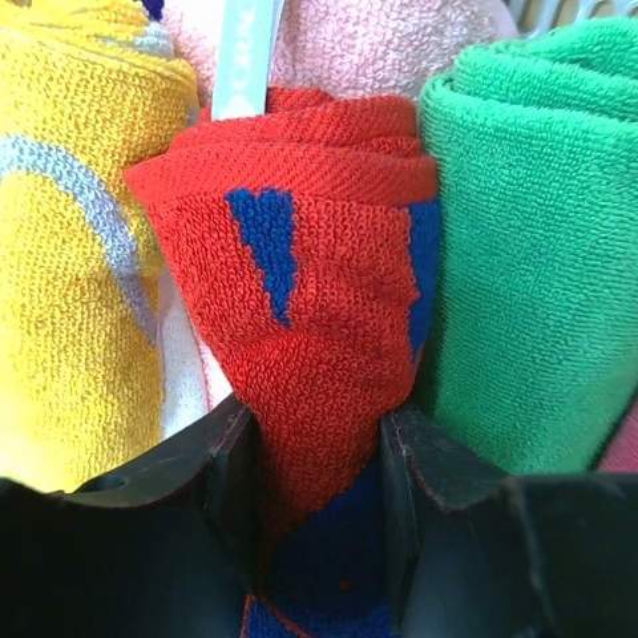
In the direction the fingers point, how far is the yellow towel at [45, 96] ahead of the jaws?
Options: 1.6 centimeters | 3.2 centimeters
1.6 centimeters
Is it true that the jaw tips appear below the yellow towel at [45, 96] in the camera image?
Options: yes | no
yes
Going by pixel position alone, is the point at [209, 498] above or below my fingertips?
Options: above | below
below
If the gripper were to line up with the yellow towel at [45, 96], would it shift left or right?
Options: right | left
left
